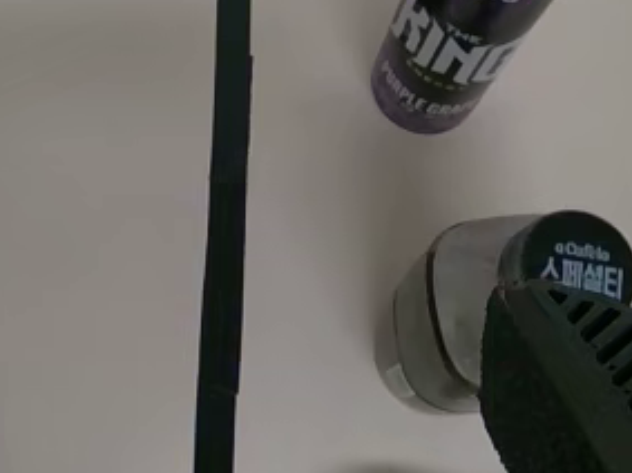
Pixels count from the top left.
1. Depth to the dark bottle at (445, 317), please. (in m) Tell me briefly.
0.32 m from the camera.
2. For this image, determine the depth of point (112, 128). (in m) Tell me briefly.
Approximately 0.44 m.
3. How far is point (307, 389) from me, looking through this camera (m)? Tell me briefly.
About 0.42 m.
4. Assess if point (566, 268) is at a larger distance from the camera than point (416, 139).
no
5. Between point (112, 128) and the dark bottle at (445, 317), what's the distance (m)? Tell me briefly.
Best guess: 0.21 m.
6. distance from camera to point (32, 239) (m)? Tell me briefly.
Roughly 0.42 m from the viewpoint.
7. Along the viewing direction, how far away is point (179, 88) (m)? Tell me briefly.
It's 0.46 m away.
8. Tell me how far into the scene point (534, 186) sits, measured from the camera. (in m) Tell me briefly.
The depth is 0.47 m.
